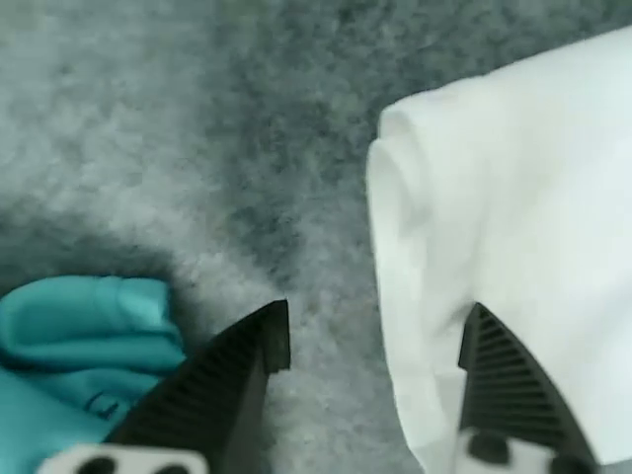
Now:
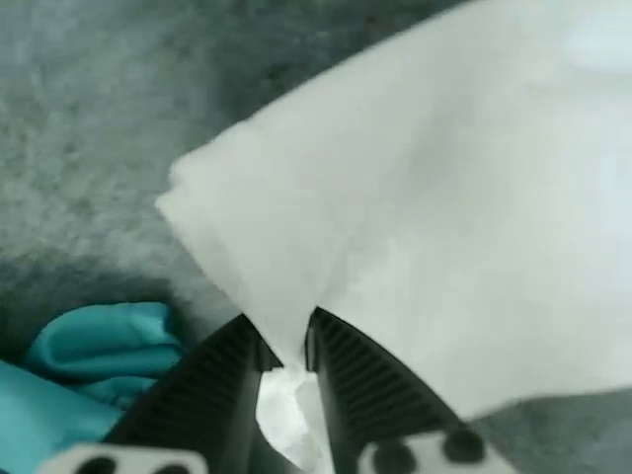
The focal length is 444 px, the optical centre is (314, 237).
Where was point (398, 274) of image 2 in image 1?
[456, 280]
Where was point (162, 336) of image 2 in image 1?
[157, 322]
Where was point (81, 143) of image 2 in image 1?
[80, 62]
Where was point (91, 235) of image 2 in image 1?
[78, 185]
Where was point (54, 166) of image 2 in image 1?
[40, 89]
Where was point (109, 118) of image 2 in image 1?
[122, 32]
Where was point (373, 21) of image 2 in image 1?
out of view
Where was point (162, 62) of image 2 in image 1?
out of view
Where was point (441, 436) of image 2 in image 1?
on the gripper
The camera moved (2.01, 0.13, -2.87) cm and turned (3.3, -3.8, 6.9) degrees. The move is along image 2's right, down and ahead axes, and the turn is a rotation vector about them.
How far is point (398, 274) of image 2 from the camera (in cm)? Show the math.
Same point in image 1: (456, 280)
Lens distortion: small
Without the rotation = (456, 280) rotated by (-3.3, 3.8, -6.9) degrees = (496, 288)
Disparity in x = 496 - 398 = 98 px
Pixels from centre = 496 - 314 = 182 px
Depth = (focal length * move right - pixels from centre * move ahead) / disparity = (444 * 2.01 - 182 * (-2.87)) / 98 = (892.44 - (-522.34)) / 98 = 1414.78 / 98 = 14.4 cm
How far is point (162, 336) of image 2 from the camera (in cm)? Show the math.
Same point in image 1: (157, 322)
Lens distortion: small
Without the rotation = (157, 322) rotated by (-3.3, 3.8, -6.9) degrees = (200, 363)
Disparity in x = 200 - 162 = 38 px
Pixels from centre = 200 - 314 = -114 px
Depth = (focal length * move right - pixels from centre * move ahead) / disparity = (444 * 2.01 - (-114) * (-2.87)) / 38 = (892.44 - 327.18) / 38 = 565.26 / 38 = 14.9 cm
